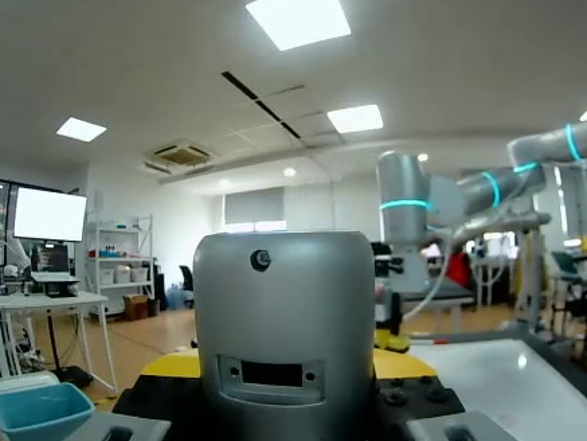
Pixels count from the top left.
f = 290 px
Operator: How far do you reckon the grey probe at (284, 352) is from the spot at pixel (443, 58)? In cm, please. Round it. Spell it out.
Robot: two hundred seventy-nine centimetres
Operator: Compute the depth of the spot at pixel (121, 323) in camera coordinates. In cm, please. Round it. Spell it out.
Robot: three hundred forty-three centimetres
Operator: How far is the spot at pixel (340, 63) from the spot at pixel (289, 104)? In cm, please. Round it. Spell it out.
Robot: eighty-six centimetres
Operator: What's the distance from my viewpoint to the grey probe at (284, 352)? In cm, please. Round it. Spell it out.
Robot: six centimetres
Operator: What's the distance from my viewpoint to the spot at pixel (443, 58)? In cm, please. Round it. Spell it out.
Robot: one hundred ninety-nine centimetres
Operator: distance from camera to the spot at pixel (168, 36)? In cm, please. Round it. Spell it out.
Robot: one hundred seventy centimetres
